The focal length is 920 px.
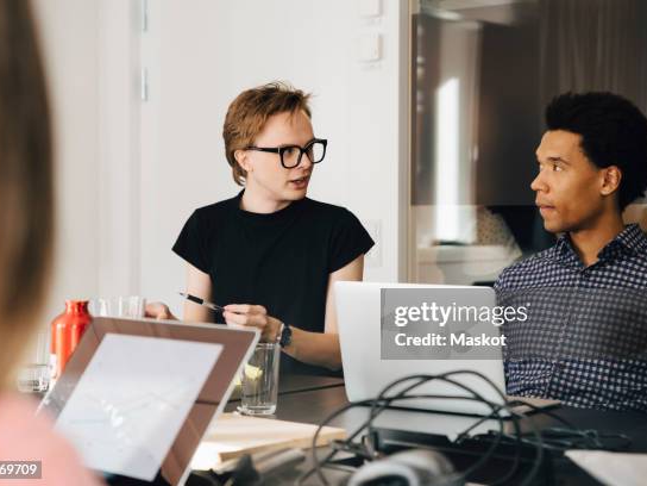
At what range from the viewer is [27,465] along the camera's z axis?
61cm

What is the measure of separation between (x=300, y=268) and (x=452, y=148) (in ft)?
3.16

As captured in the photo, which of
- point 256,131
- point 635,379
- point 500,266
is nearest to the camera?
point 635,379

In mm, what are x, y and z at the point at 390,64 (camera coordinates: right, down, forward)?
(245, -648, 3350)

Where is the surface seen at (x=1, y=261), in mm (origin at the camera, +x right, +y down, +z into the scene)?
(-155, 9, 442)

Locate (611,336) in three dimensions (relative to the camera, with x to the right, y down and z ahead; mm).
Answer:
(712, 230, 2272)

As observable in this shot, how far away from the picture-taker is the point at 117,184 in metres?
4.10

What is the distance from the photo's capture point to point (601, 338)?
2.28 metres

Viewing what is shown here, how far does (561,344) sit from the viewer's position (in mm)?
2316

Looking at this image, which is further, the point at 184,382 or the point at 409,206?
the point at 409,206

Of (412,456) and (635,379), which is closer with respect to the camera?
(412,456)

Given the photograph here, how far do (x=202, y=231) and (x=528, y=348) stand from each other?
101 cm

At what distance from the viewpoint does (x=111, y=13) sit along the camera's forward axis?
4074mm

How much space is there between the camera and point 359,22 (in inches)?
135

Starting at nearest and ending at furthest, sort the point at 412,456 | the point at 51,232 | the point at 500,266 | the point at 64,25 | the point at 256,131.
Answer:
1. the point at 51,232
2. the point at 412,456
3. the point at 256,131
4. the point at 500,266
5. the point at 64,25

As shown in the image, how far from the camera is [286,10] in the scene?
3.66 metres

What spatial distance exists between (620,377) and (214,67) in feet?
7.61

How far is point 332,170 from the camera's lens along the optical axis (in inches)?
138

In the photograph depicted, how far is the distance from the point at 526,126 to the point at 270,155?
1.00m

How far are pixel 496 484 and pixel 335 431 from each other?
337 mm

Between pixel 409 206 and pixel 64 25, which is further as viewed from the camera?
pixel 64 25

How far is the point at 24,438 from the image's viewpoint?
580mm

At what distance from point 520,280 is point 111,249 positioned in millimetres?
2257
